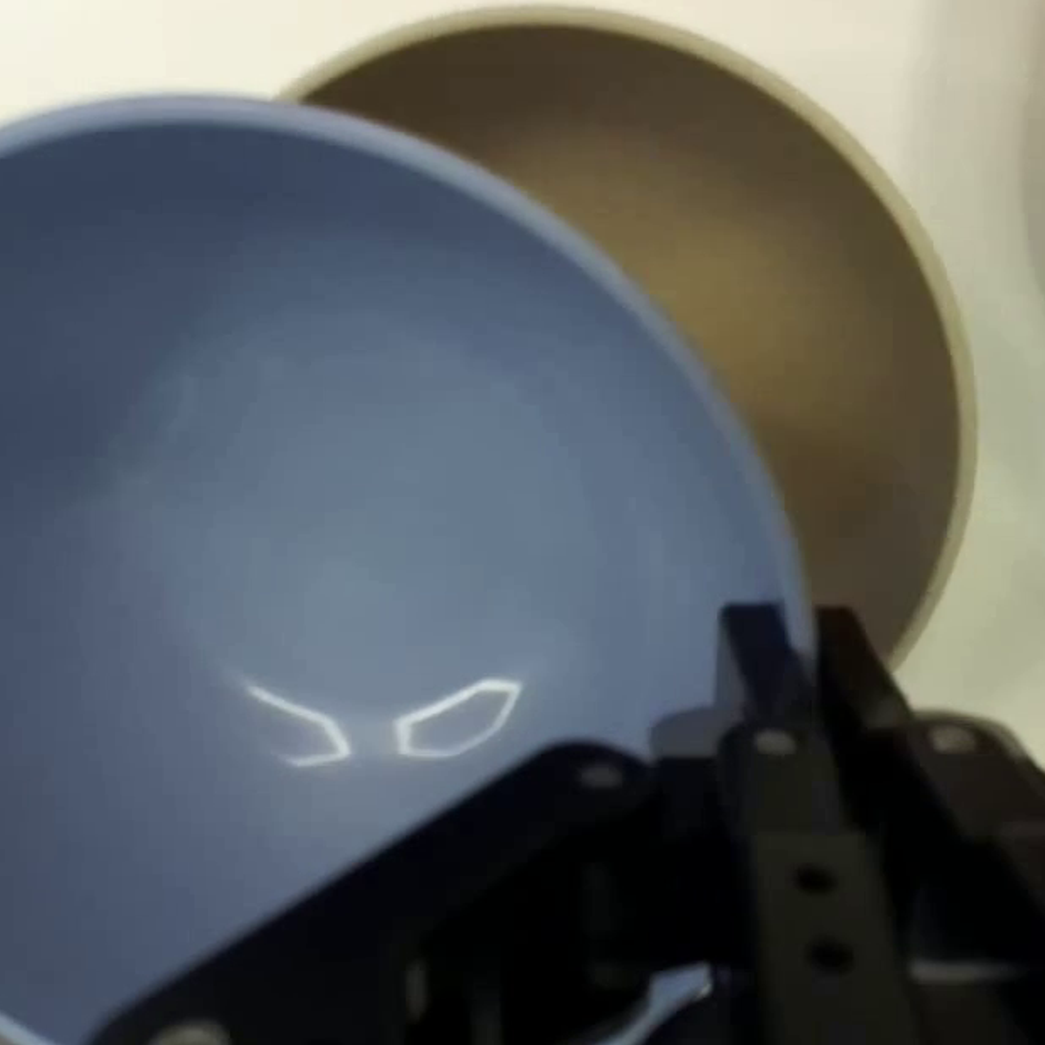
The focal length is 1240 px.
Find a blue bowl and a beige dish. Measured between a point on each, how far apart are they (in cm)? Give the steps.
Blue bowl: at (249, 503), depth ≈ 23.0 cm
Beige dish: at (662, 142), depth ≈ 23.5 cm
Gap in the image plane ≈ 10.3 cm
Depth gap = 23.5 − 23.0 = 0.5 cm
Straight-line distance = √(gap in the image plane² + depth gap²) = √(10.3² + 0.5²) = 10.3 cm
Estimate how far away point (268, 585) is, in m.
0.234
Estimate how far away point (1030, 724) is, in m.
0.323
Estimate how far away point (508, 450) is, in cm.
22.2
